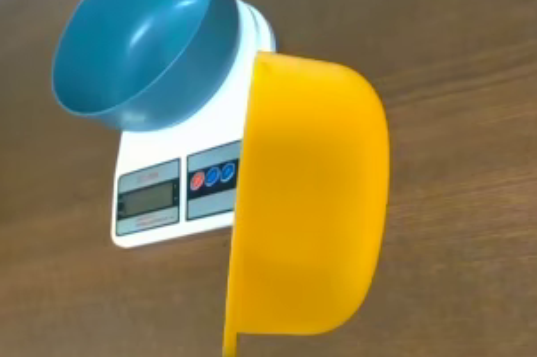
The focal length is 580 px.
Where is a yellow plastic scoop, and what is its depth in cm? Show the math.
Pixel: (312, 190)
Opposite edges: (235, 212), (383, 227)
Span in pixels = sqrt((383 - 235)^2 + (227 - 212)^2) = 149 px
Actual span ≈ 2.6 cm
Distance = focal length * actual span / span in pixels = 580 * 2.6 / 149 = 10.1 cm
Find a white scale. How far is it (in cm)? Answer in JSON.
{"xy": [178, 162], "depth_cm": 46.9}
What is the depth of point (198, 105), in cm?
44.2
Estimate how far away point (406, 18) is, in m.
0.434
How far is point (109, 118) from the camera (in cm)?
42.2
